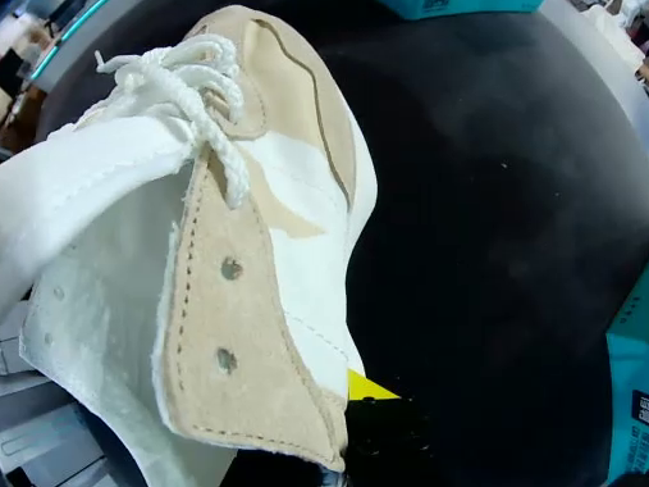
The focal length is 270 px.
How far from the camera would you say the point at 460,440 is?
166mm

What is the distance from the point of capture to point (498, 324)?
0.18m

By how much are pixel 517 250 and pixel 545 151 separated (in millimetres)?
117

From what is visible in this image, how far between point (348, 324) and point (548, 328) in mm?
184

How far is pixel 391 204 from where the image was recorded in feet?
0.65

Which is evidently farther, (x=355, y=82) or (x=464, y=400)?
(x=355, y=82)

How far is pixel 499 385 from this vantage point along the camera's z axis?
170 millimetres

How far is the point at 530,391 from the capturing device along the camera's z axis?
0.16 meters

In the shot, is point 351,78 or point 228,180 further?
point 351,78

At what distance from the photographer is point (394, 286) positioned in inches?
7.52

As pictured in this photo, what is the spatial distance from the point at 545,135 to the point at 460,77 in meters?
0.11

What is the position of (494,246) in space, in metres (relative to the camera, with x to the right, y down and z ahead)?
(0.136, -0.001, 0.186)

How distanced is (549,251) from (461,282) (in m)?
0.10

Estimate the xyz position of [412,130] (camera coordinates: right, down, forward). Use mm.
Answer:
(73, -97, 205)

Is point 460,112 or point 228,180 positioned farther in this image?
point 460,112

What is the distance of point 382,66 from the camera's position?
0.713ft

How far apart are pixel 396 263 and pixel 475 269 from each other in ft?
0.21

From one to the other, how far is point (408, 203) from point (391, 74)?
0.431ft

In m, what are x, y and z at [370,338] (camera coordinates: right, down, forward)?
(0.034, 0.070, 0.188)

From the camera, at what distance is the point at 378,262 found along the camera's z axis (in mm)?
195

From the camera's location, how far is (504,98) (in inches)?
7.94
